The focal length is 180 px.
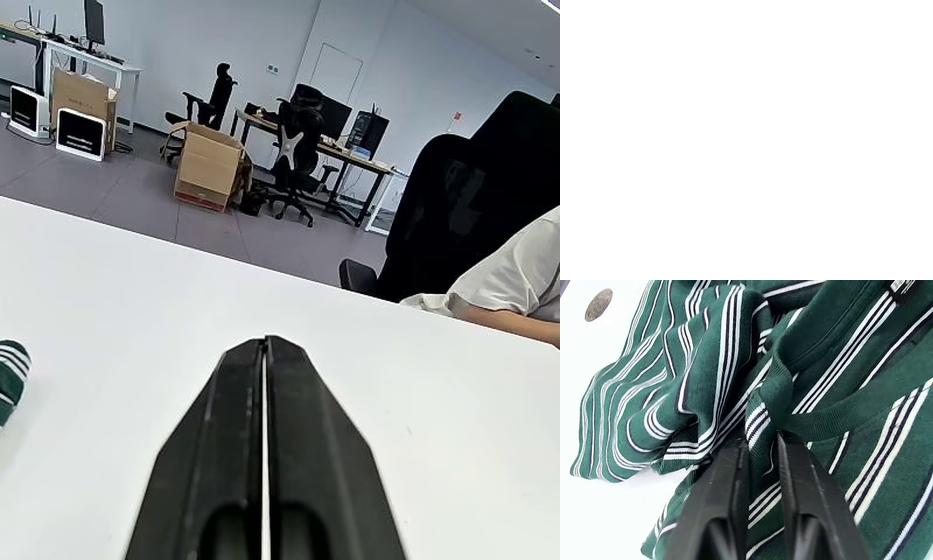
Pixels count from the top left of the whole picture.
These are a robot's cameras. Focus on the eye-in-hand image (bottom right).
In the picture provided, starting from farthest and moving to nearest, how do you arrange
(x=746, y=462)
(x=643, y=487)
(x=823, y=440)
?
1. (x=643, y=487)
2. (x=823, y=440)
3. (x=746, y=462)

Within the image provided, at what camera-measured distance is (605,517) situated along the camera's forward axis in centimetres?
14.9

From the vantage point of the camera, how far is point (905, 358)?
0.296 feet

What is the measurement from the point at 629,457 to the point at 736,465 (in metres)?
0.090

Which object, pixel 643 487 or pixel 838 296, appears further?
pixel 643 487

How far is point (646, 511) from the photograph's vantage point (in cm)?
13.7

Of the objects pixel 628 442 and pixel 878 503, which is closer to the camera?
pixel 878 503

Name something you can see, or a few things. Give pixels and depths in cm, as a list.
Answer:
- ribbed collar [834,405]: 9.8 cm

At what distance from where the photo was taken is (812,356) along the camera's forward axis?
102 millimetres

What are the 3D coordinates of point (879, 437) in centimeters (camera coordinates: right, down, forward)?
(6.2, 0.4, 8.6)

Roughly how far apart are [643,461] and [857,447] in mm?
130

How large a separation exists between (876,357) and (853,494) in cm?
7.3

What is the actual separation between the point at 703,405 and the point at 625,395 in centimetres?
9.3

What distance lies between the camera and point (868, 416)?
0.091 metres

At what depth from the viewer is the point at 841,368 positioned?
0.100 metres

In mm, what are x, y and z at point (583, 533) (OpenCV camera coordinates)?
(-146, 90, 151)

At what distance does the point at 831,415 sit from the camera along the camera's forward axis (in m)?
0.097

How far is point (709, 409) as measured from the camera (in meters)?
0.093
